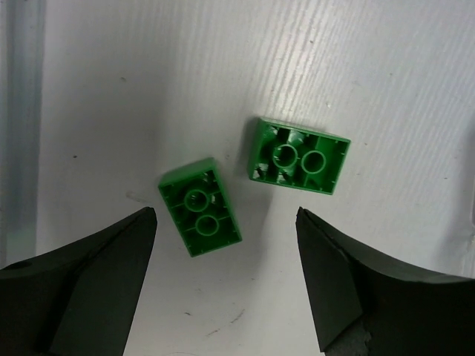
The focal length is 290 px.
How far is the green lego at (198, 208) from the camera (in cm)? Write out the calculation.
Physical size ≈ 5.1 cm
Opposite edges: (184, 166), (213, 249)
Size in pixels = √((213 - 184)² + (249 - 166)²) = 88 px
Distance = focal length × physical size / size in pixels = 290 × 5.1 / 88 = 16.8 cm
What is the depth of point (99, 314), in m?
0.089
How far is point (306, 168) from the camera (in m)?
0.157
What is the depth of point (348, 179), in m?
0.182
